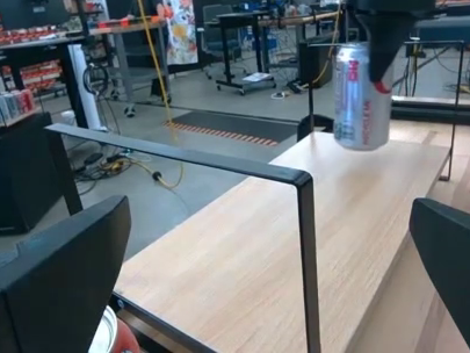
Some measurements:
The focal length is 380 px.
In order to align with the silver Diet Coke can, should the arm translate left or right?
right
How much more must the gripper move forward for its fingers to be level with the silver Diet Coke can?
32.6 cm
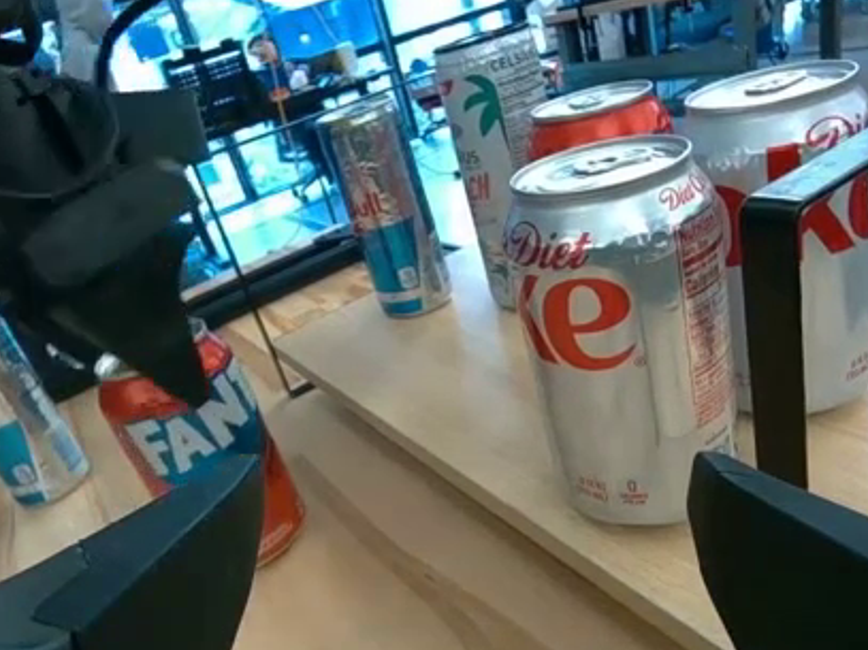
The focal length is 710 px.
In order to align with the slim Red Bull can, should the arm translate left or right?
left
How much more must the gripper move forward for its fingers to be level with the slim Red Bull can?
35.5 cm
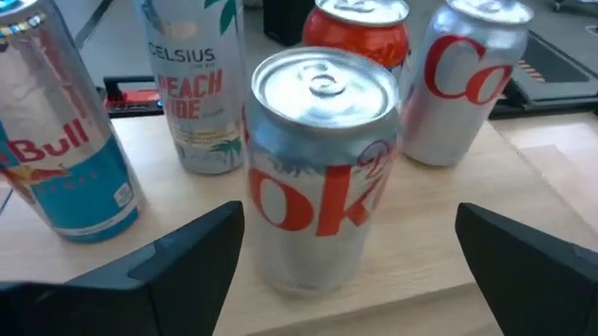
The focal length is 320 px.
In order to align with the Celsius, should the arm translate left or right?
left
How much more must the gripper move forward for its fingers to be level with the Fanta?
9.2 cm
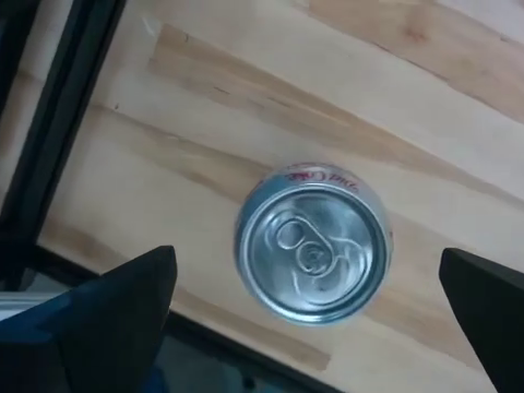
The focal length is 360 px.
How much more must the gripper move forward for its fingers to be level with the silver-topped can?
1.9 cm
